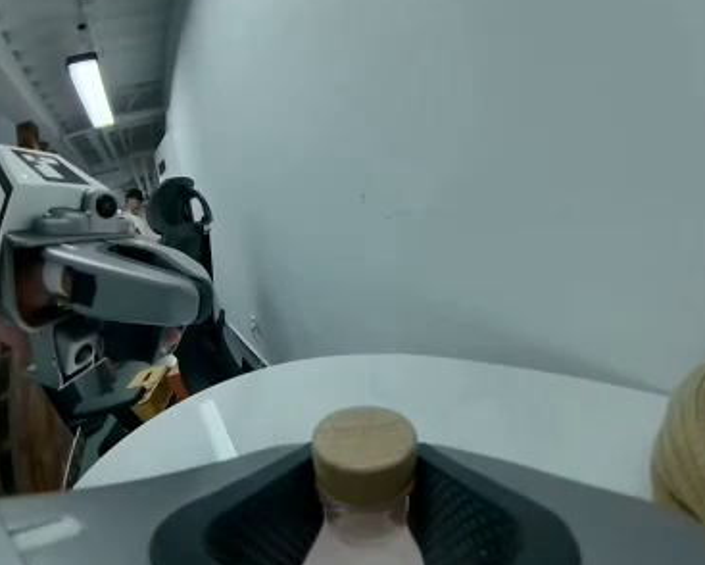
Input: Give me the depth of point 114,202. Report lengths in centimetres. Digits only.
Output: 19
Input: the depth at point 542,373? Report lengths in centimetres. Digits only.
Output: 29
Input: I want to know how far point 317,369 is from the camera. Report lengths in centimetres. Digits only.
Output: 41
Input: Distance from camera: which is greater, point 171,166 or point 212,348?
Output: point 171,166
